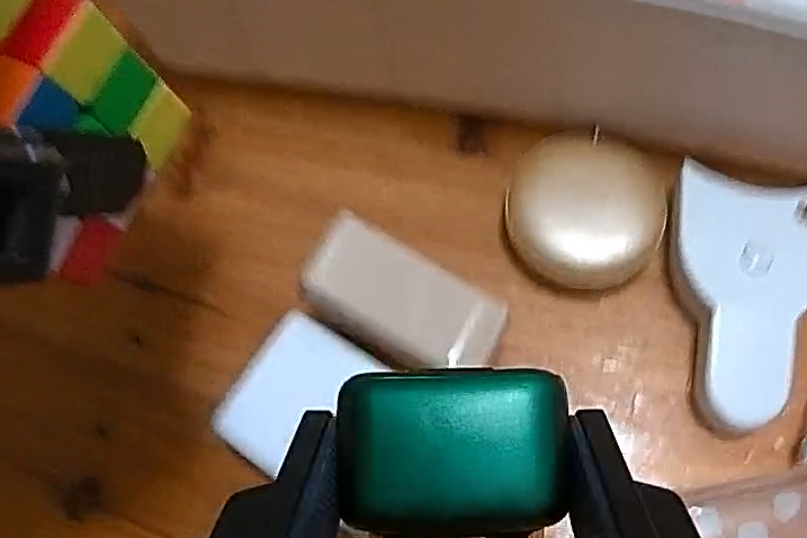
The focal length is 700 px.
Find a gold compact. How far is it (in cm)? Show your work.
Pixel: (586, 215)
Endpoints: (504, 198), (662, 234)
Apparent size = √((662 − 504)² + (234 − 198)²) = 162 px
Actual size ≈ 5.3 cm
Distance = focal length × actual size ÷ apparent size = 700 × 5.3 ÷ 162 = 22.9 cm
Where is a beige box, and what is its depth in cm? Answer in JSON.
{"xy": [405, 288], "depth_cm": 18.9}
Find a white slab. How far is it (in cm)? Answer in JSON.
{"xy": [277, 389], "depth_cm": 19.0}
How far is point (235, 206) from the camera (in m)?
0.248
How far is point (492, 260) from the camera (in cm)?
23.3
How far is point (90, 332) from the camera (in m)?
0.230
